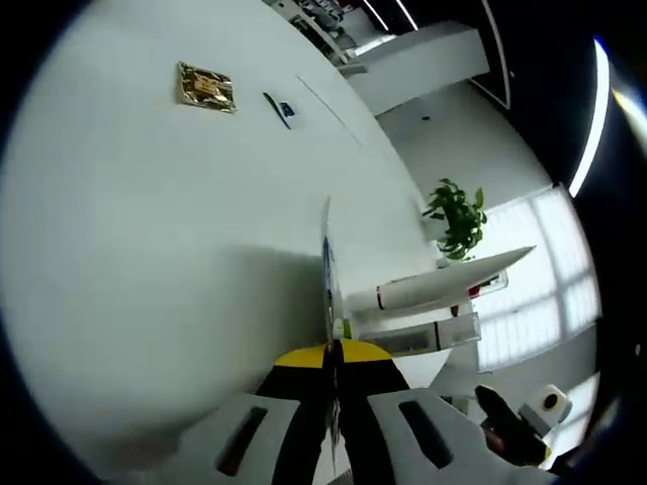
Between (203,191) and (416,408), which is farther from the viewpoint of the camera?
(203,191)

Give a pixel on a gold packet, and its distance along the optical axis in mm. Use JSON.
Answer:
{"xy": [206, 86], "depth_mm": 132}

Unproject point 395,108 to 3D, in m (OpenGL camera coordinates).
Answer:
(1.212, 2.392, -3.147)

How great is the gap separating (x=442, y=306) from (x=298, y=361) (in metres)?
0.191

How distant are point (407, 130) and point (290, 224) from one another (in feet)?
11.478

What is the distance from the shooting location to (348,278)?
23.2 centimetres

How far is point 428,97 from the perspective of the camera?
9.288 ft

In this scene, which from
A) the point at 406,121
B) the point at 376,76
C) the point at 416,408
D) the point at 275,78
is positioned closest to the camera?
the point at 416,408

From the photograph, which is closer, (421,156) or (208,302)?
(208,302)

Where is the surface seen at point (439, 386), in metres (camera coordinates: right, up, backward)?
(0.558, -0.722, -0.784)

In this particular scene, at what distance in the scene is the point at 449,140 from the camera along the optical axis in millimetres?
2472

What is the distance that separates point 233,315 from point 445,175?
2.951m

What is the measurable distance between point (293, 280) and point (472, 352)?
7.972ft

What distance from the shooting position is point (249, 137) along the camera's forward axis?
0.552 feet

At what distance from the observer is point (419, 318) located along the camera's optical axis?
0.436 m

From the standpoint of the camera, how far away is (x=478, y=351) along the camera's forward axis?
5.369 feet

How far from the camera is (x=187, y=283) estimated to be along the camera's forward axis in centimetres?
9.5

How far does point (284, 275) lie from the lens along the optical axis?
0.158 meters
